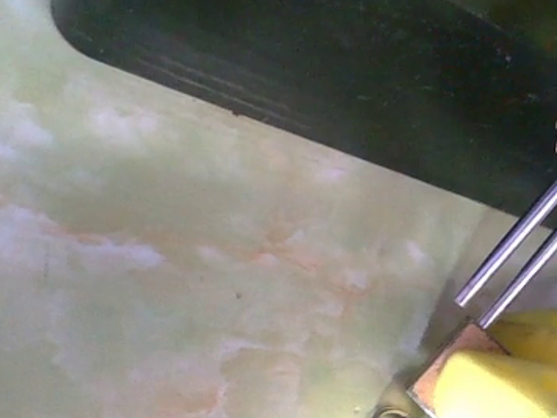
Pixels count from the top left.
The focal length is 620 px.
Input: What's the range from the camera to pixel (x=504, y=384)?
Output: approximately 12.8 cm
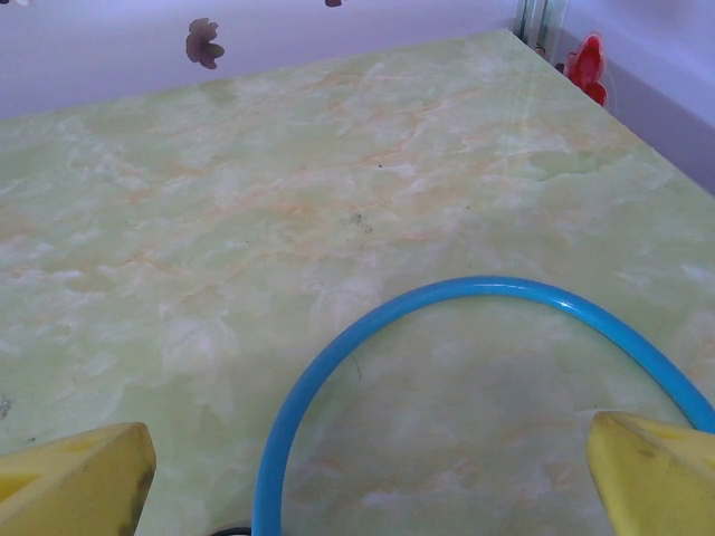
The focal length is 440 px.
Input: What's the range from the camera to pixel (x=242, y=509)?
Output: approximately 14.9 cm
